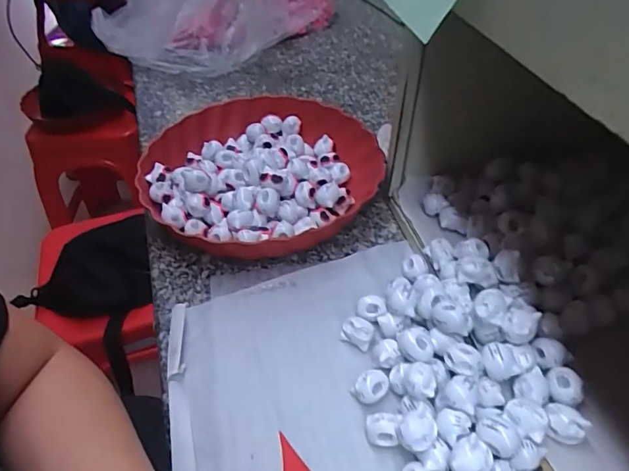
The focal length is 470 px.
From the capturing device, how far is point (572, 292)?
38.1 cm

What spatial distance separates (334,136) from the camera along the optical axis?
567 millimetres

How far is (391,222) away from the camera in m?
0.490

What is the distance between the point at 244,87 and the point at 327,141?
27.4 centimetres

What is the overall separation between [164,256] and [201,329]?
10.4 cm

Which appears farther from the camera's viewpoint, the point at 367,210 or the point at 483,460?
the point at 367,210

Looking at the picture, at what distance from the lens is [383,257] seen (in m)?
0.440

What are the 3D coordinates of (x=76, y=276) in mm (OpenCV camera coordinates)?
(-377, 65, 715)

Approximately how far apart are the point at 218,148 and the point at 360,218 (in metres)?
0.181

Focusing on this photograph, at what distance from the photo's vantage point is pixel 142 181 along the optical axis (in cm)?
47.2

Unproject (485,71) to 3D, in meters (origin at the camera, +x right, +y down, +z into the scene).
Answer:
(0.125, -0.121, 0.354)

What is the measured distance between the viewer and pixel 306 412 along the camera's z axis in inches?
13.21

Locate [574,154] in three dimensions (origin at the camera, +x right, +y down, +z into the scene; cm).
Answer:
(27.9, -8.8, 52.8)

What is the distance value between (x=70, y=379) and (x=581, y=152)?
0.542m

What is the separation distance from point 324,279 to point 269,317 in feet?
0.204

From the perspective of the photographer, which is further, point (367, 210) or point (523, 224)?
point (367, 210)

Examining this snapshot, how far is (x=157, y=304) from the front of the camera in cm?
41.5

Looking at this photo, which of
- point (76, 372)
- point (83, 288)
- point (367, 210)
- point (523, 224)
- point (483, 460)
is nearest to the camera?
point (483, 460)

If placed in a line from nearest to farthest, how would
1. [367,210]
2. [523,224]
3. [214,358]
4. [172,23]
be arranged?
[214,358] → [523,224] → [367,210] → [172,23]

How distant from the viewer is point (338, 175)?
520 millimetres

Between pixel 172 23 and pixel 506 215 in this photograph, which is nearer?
pixel 506 215

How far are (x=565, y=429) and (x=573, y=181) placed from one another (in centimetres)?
27.6

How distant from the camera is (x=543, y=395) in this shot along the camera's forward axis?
321mm
